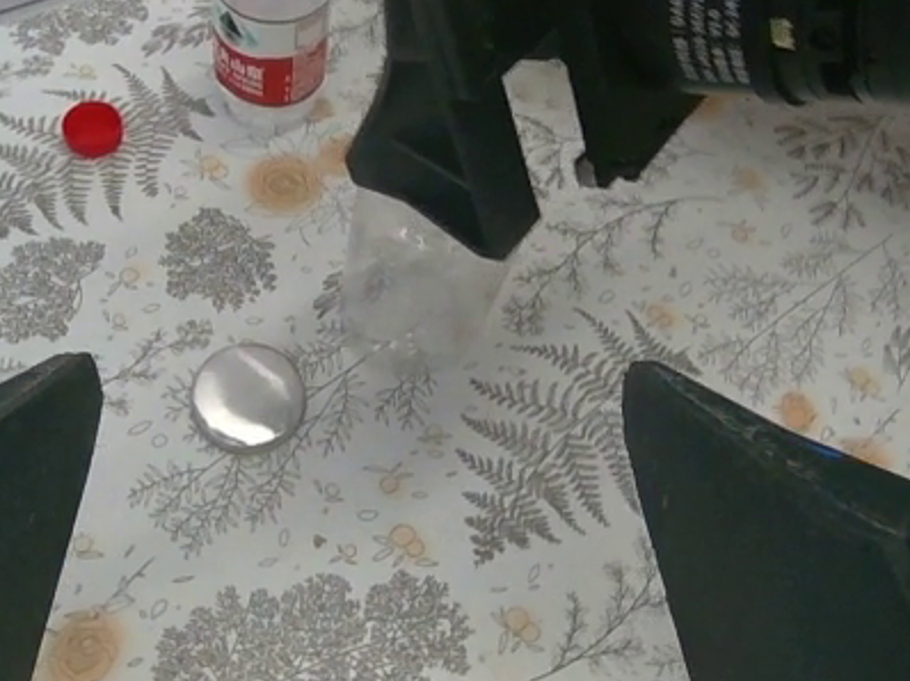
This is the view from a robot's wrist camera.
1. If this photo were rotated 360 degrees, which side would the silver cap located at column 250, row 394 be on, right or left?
Left.
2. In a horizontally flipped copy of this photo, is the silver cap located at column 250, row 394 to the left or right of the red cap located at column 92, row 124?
Left.
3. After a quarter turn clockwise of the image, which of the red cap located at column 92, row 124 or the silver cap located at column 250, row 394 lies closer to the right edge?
The red cap.
